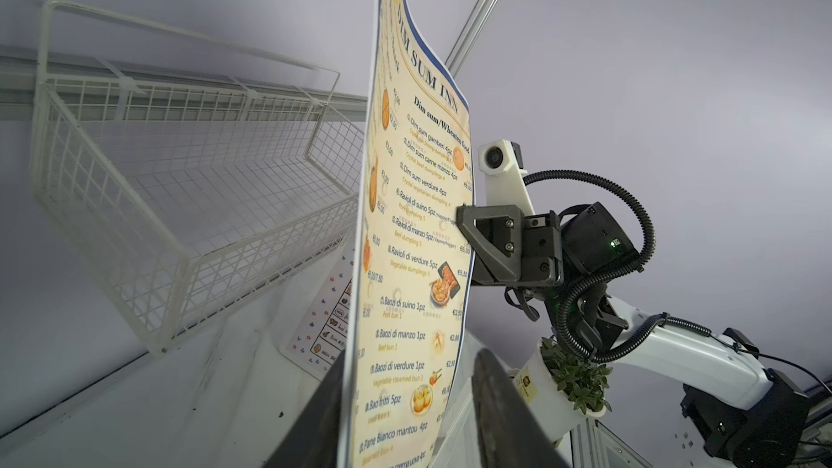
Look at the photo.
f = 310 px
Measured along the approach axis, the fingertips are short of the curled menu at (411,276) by 0.095 m.
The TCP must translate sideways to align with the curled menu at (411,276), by 0.007 m to the left.
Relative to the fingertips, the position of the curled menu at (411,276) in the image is higher.
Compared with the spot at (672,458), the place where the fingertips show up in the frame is higher.
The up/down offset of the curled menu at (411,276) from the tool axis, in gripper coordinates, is 0.051 m down.
